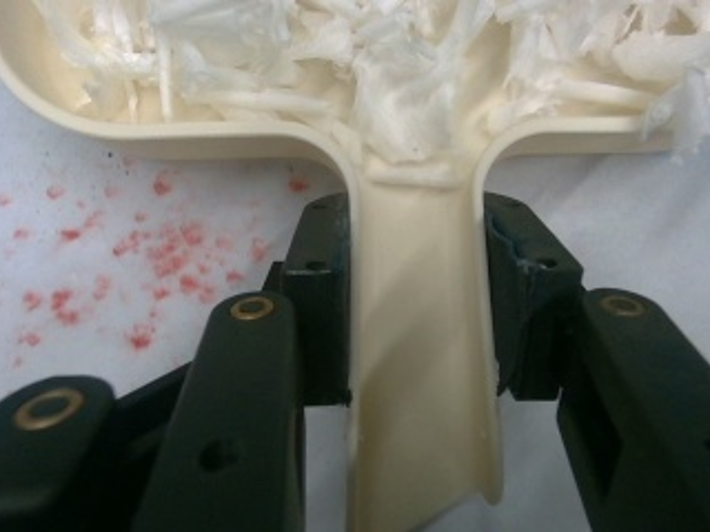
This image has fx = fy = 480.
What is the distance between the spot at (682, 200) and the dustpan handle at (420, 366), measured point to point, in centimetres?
7.4
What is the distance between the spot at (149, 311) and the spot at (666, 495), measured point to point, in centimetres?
10.6
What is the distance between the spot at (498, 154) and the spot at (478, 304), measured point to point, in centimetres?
3.0
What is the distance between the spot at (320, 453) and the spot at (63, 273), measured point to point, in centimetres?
7.4
